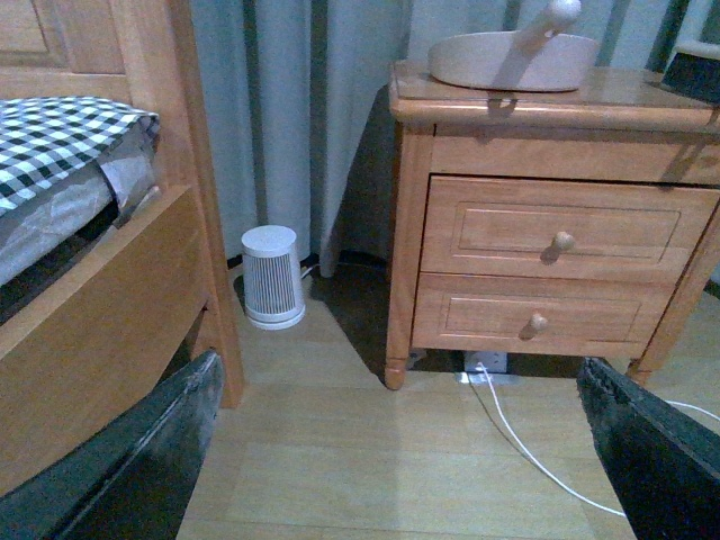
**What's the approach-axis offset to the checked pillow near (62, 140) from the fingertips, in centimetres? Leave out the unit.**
30.4

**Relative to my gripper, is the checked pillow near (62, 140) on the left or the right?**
left

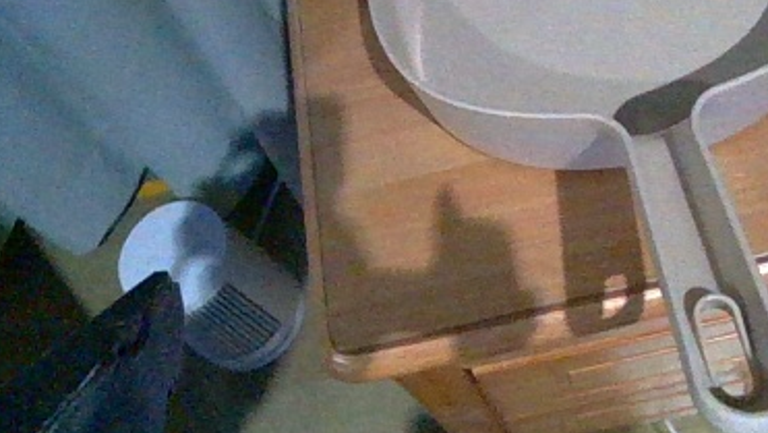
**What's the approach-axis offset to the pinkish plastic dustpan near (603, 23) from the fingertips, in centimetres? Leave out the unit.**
31.1

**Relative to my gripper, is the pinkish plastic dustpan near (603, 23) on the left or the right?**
right

